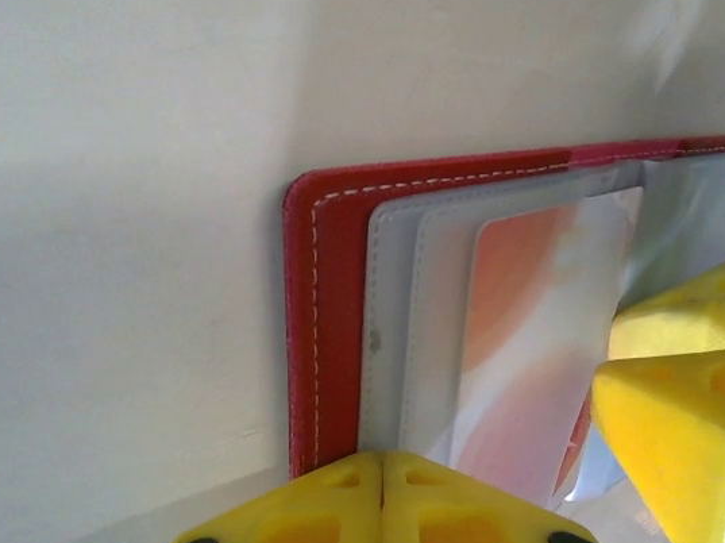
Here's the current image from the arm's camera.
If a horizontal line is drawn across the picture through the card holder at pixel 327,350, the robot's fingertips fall below it.
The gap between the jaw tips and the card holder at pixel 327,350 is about 2.9cm.
